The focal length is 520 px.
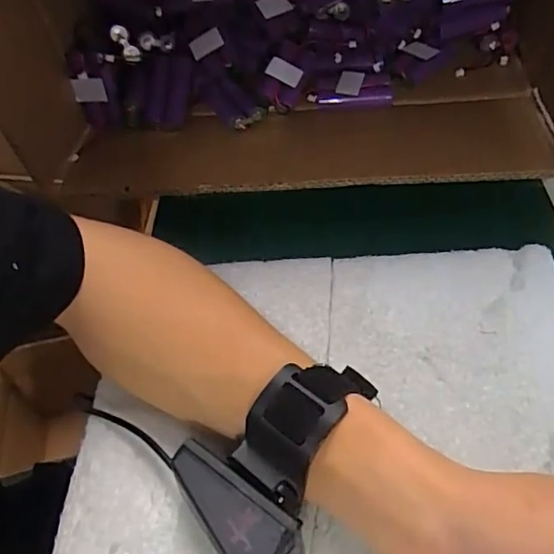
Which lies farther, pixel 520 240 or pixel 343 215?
pixel 343 215

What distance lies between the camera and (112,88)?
0.452 metres

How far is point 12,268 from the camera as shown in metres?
0.252

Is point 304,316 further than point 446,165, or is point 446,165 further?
point 446,165

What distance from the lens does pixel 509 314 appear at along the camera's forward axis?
308mm

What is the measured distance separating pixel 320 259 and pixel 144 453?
0.161m

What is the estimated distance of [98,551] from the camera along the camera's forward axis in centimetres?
26.0

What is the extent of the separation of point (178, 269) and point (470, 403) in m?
0.174

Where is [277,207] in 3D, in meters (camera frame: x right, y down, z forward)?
(0.002, -0.055, 0.400)

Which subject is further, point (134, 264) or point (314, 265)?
point (314, 265)

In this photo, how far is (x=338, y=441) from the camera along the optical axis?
0.224m

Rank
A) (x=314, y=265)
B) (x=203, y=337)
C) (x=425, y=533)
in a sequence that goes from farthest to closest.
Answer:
1. (x=314, y=265)
2. (x=203, y=337)
3. (x=425, y=533)

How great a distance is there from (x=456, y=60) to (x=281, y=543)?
0.436m

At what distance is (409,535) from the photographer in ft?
0.666

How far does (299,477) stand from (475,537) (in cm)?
7.6

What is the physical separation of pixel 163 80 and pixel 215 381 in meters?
0.316

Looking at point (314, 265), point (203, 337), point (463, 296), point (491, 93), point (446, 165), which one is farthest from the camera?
point (491, 93)

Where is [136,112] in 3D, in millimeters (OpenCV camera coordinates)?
(-121, -146, 456)

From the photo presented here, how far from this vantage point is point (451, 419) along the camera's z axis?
279 mm

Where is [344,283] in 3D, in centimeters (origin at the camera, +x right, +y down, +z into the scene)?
(4.5, 0.3, 34.0)

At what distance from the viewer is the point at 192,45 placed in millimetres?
462

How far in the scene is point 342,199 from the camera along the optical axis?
39.8 cm

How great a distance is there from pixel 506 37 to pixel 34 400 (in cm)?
95.8
